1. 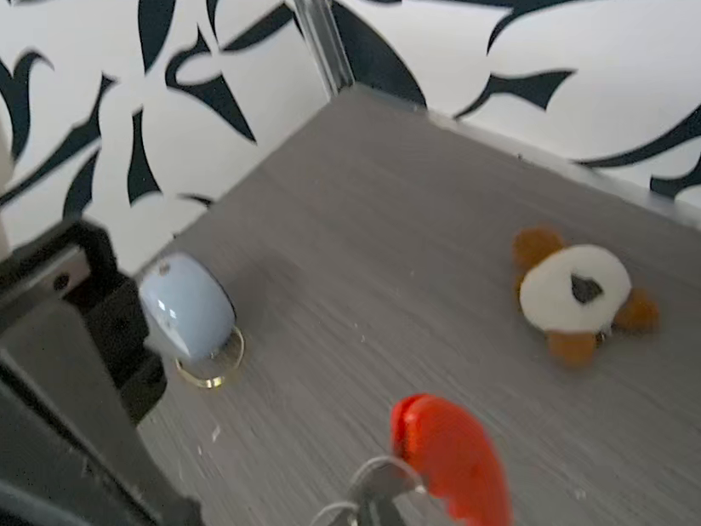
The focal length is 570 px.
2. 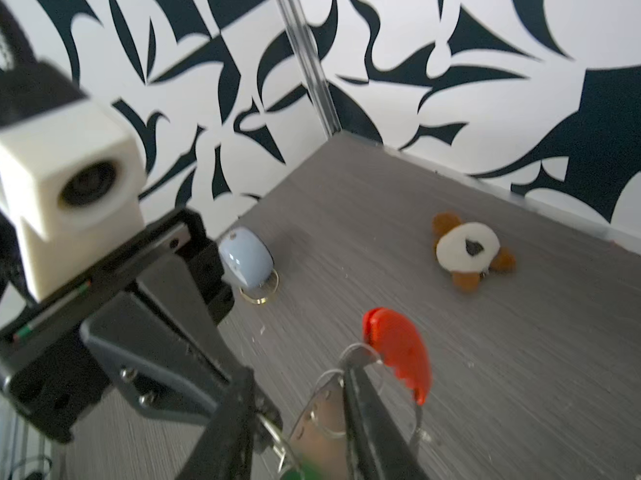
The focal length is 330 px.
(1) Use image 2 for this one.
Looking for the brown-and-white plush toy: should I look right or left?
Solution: right
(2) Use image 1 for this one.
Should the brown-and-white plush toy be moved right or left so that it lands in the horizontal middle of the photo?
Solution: left
